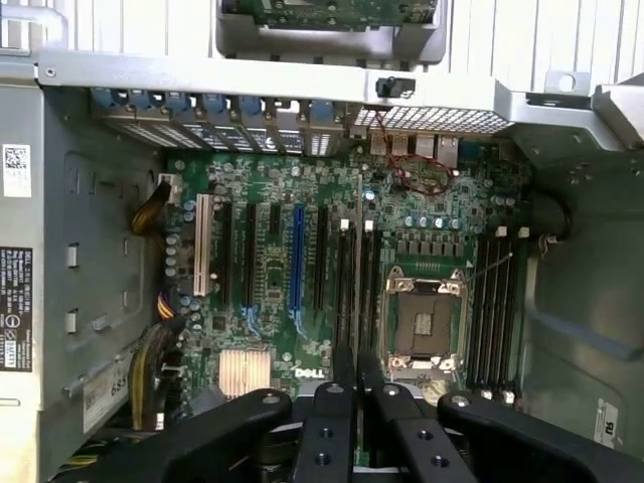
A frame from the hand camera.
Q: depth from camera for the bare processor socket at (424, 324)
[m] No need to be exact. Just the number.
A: 0.36
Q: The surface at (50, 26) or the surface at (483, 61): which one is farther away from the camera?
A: surface at (483, 61)
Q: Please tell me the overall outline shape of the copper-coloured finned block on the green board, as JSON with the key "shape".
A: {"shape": "square"}
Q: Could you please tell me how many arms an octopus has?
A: Eight arms
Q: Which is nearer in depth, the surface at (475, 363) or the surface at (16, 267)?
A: surface at (16, 267)
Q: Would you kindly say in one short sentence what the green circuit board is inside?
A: The green circuit board is inside an open grey metal computer case.
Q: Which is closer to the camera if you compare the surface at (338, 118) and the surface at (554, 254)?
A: surface at (338, 118)
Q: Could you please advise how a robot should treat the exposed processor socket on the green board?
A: Avoid touching its delicate contacts
